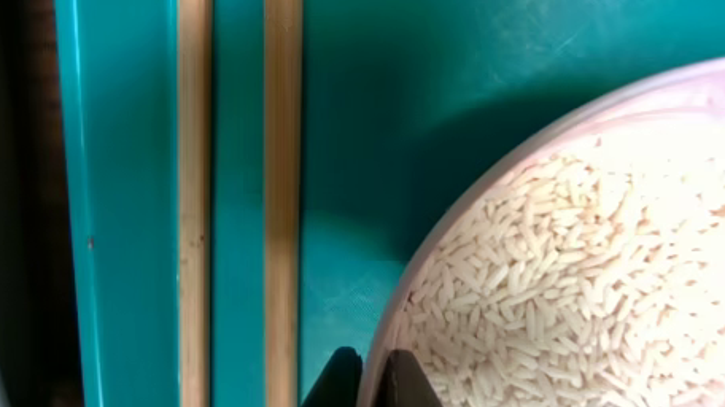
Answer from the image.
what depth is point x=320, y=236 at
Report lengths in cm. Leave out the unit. 11.8
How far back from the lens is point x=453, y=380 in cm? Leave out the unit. 10.9
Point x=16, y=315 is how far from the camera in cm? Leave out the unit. 10.9
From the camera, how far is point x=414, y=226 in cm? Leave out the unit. 11.5
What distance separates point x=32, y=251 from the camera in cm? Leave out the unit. 11.1
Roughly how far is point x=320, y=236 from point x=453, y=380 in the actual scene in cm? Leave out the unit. 4.2
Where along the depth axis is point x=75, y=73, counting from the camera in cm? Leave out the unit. 10.3
